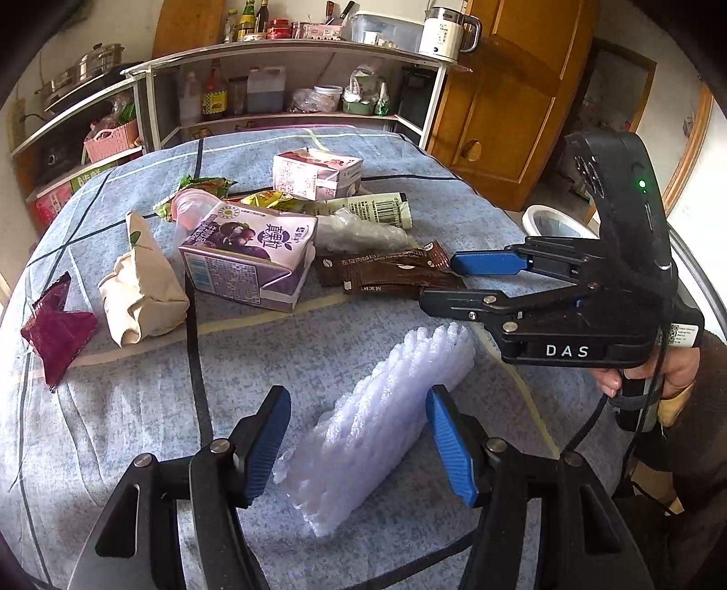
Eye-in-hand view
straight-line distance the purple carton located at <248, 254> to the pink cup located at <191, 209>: 79 mm
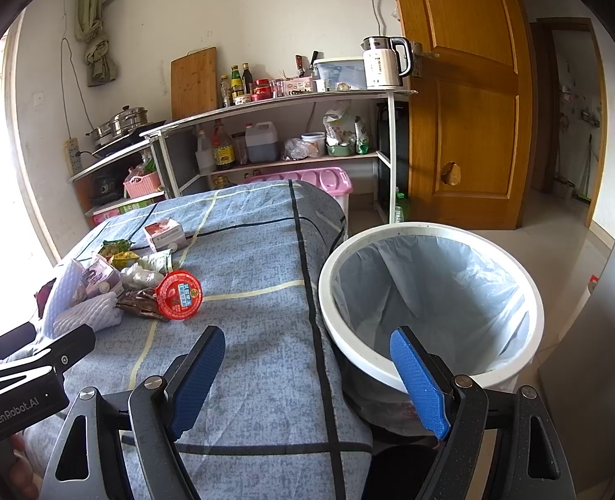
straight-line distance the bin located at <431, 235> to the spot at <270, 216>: 237 mm
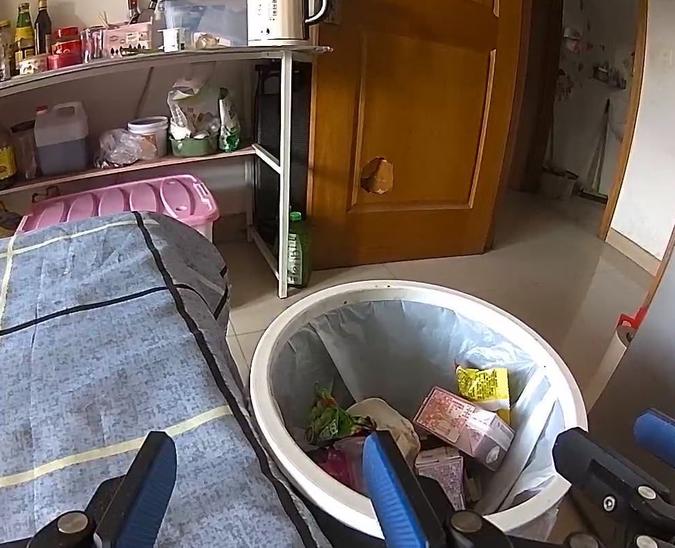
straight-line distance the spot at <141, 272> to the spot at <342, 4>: 1030 mm
